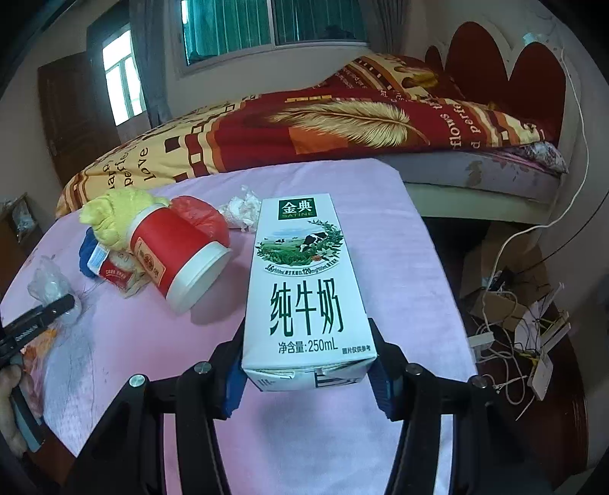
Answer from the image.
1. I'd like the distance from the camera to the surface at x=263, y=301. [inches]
Roughly 4.0 inches.
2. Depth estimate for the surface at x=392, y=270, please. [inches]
The camera is 8.1 inches from the surface at x=392, y=270.
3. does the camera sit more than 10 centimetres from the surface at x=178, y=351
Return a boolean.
true
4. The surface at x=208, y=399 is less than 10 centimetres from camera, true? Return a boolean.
true
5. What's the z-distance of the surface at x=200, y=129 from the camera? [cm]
45.5 centimetres or so.
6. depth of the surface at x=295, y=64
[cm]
I'd say 130.2 centimetres.
